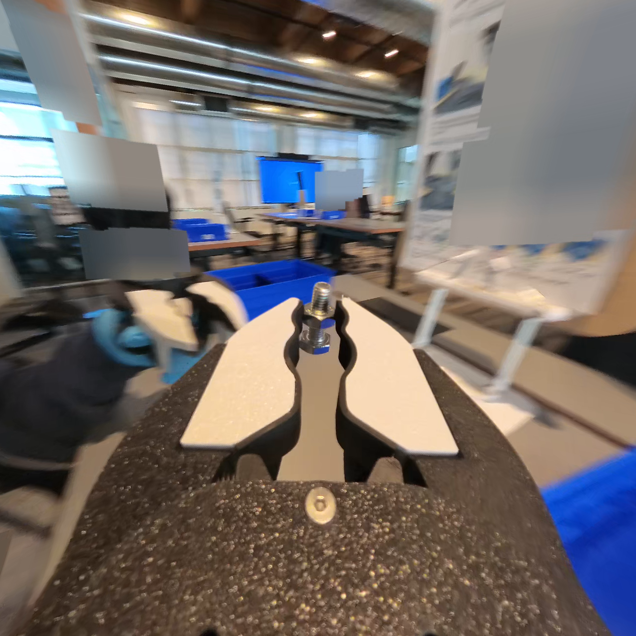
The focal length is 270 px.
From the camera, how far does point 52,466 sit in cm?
30.5

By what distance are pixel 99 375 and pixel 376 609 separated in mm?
382

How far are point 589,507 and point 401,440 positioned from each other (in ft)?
0.894

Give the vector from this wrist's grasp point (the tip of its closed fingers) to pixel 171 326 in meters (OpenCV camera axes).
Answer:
(-0.106, 0.014, 0.046)

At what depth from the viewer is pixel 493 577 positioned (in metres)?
0.042

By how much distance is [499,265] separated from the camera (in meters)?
0.361

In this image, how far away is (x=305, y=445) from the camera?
13.16 inches

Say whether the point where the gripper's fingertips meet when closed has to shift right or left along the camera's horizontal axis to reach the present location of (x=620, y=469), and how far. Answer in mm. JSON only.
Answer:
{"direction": "right", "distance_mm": 231}

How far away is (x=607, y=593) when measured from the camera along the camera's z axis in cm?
20.7

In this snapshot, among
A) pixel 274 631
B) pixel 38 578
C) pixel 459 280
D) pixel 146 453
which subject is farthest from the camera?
pixel 459 280

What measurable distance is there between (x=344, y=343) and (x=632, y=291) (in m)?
0.336

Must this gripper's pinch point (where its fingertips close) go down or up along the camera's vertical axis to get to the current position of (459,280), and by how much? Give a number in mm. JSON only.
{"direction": "up", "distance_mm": 50}

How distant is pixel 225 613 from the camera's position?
38mm

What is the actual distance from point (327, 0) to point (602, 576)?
3.601 metres

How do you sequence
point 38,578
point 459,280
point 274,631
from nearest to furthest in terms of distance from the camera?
1. point 274,631
2. point 38,578
3. point 459,280

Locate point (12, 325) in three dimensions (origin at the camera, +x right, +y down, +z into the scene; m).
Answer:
(-0.532, 0.013, 0.464)

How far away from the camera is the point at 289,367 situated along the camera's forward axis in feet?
0.302

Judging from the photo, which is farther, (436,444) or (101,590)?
(436,444)

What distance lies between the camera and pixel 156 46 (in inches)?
134.02

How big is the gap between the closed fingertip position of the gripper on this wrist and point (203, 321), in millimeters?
155

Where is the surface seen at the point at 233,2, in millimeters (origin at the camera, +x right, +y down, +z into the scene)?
(-979, -3652, 3086)

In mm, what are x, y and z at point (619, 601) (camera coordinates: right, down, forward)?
(230, 216, 203)

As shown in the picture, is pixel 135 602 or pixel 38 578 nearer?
pixel 135 602

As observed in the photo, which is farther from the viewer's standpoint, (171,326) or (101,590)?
(171,326)

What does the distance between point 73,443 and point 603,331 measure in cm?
61.4

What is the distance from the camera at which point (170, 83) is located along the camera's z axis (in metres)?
4.089

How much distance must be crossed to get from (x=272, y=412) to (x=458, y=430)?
0.160ft
